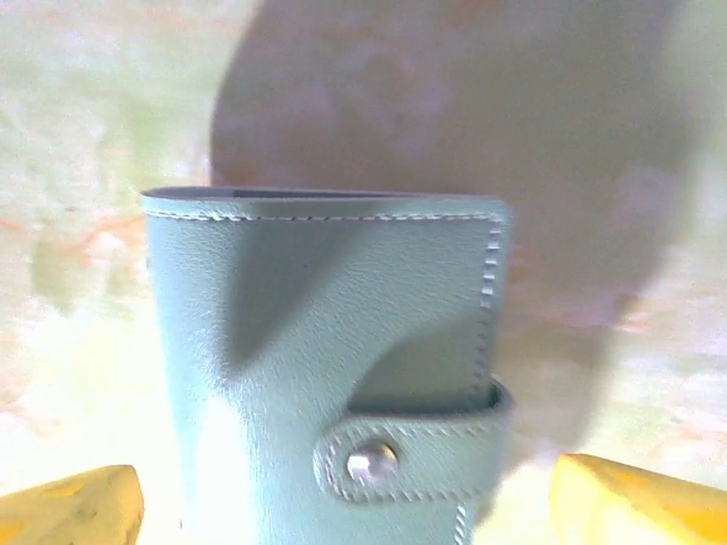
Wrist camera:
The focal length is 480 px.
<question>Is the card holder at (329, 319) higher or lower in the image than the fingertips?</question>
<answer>higher</answer>
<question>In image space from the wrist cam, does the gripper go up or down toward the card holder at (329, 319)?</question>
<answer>up</answer>
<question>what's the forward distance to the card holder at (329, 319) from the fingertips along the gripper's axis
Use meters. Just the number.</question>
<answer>0.011</answer>
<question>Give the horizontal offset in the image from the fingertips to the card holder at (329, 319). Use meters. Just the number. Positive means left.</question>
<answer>0.003</answer>
